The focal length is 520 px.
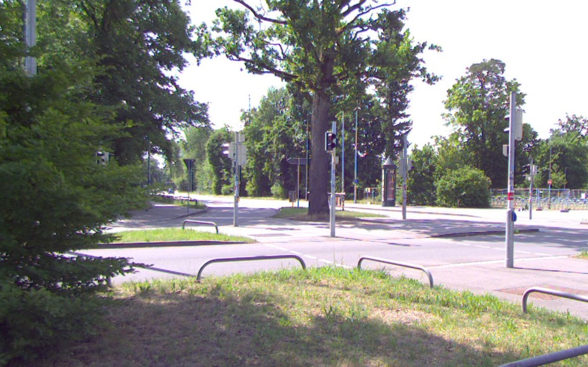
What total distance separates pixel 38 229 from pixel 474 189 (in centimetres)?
5408

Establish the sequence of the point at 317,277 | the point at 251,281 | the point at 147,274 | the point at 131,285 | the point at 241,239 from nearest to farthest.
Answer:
the point at 131,285
the point at 251,281
the point at 317,277
the point at 147,274
the point at 241,239

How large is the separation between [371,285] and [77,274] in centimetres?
427

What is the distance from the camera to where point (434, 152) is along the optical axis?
189 feet

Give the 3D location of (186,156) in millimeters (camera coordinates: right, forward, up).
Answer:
(-6689, 33581, 1592)

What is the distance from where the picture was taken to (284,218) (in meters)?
23.0

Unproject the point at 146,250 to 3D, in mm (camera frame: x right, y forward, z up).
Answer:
(-3130, 11407, -1394)

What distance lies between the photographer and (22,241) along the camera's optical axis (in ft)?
13.0

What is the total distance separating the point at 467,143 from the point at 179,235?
71.1 m

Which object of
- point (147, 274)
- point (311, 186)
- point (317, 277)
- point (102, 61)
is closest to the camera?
point (102, 61)

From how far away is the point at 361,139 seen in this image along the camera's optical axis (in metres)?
76.1

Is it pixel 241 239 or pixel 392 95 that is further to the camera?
pixel 392 95

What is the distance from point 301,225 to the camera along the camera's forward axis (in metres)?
18.7

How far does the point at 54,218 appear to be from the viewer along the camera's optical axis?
3988mm

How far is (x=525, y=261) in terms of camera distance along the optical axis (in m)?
10.6

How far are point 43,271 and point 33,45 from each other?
1741 millimetres

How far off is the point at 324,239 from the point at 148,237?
15.4 ft

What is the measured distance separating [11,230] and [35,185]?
37 centimetres

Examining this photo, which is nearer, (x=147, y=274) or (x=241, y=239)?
(x=147, y=274)

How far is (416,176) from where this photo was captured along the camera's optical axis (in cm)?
5987

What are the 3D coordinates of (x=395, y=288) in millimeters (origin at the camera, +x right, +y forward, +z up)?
(1413, 7184, -1401)

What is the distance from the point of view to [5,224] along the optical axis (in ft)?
12.6

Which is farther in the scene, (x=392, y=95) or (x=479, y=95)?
(x=479, y=95)
